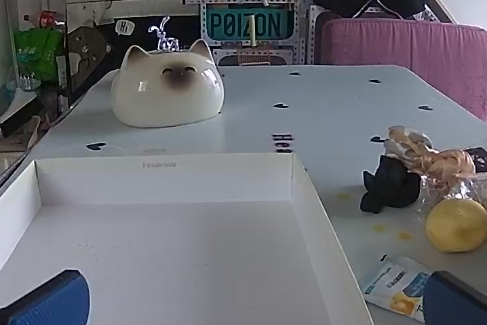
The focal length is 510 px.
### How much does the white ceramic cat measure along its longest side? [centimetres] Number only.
16.9

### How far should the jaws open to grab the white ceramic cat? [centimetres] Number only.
11.0

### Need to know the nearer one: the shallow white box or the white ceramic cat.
shallow white box

